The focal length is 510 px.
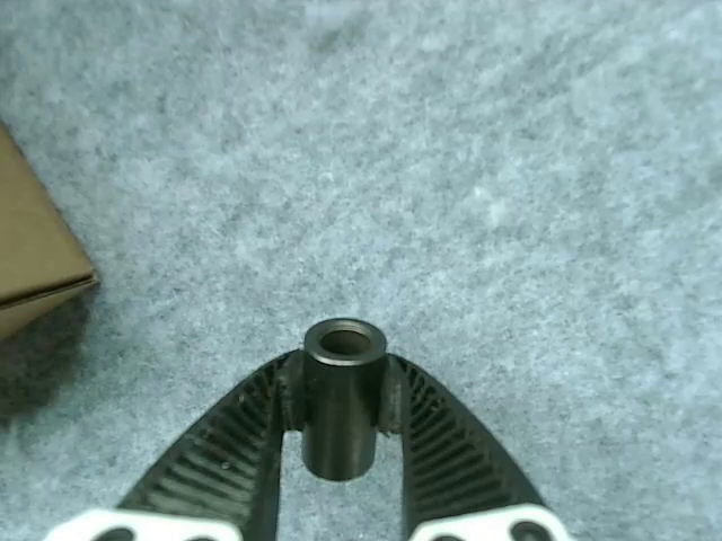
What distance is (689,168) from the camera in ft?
0.42

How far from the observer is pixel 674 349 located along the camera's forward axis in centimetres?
13.6

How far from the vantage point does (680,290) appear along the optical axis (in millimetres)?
133

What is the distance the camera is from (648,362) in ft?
0.45

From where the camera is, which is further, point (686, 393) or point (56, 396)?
point (56, 396)

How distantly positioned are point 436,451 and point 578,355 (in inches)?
2.57

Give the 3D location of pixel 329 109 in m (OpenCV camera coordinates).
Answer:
(-0.012, -0.044, 0.137)

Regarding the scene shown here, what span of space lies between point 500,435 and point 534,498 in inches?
2.71

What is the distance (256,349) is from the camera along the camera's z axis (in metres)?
0.15

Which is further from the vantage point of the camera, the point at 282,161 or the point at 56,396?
the point at 56,396

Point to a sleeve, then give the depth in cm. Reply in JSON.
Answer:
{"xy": [342, 393], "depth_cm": 11.0}

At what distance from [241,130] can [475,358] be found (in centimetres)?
9.2

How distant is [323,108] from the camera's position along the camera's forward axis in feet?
0.45

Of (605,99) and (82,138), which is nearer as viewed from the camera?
(605,99)

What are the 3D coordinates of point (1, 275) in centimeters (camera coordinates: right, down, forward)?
(-9.0, 0.1, 12.4)

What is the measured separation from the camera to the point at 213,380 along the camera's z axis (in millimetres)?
158

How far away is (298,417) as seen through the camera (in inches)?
4.47

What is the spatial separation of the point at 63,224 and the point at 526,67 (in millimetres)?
138
